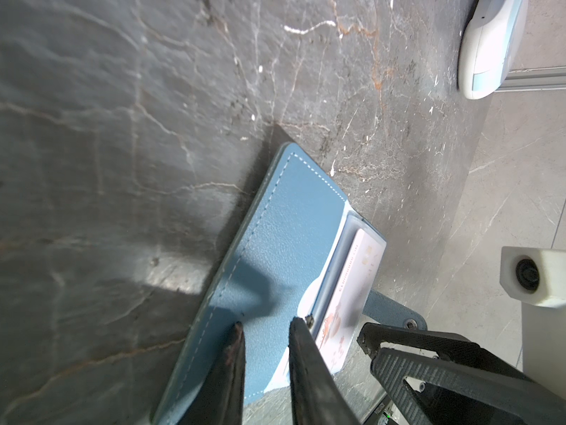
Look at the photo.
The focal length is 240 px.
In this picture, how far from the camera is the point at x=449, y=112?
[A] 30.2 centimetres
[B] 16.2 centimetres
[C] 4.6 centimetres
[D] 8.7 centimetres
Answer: A
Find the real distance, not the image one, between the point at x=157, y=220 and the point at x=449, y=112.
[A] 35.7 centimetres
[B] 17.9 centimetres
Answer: A
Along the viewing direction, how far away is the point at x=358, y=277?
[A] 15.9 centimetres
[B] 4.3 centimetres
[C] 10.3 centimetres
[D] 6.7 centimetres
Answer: A
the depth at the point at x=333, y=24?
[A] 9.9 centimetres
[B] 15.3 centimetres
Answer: A
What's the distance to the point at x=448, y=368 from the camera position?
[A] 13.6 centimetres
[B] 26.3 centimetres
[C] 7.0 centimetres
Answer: A
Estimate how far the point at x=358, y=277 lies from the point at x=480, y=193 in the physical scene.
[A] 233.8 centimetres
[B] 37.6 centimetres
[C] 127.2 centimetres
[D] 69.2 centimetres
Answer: D
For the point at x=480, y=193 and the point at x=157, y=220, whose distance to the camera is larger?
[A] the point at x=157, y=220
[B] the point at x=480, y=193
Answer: B
